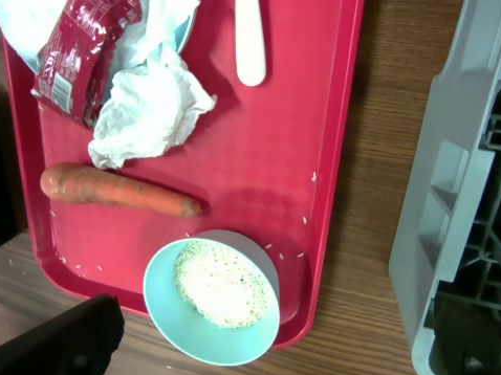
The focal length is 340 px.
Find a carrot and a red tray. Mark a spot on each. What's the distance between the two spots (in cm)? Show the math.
Carrot: at (117, 191), depth ≈ 29.0 cm
Red tray: at (290, 136), depth ≈ 26.5 cm
Difference in the image plane ≈ 15.3 cm
Depth difference = 29.0 − 26.5 = 2.5 cm
Distance = √(difference in the image plane² + depth difference²) = √(15.3² + 2.5²) = 15.5 cm
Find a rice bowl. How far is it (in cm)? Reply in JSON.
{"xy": [219, 293], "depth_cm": 30.9}
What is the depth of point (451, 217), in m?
0.16
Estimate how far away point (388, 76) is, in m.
0.24
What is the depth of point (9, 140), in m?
0.34
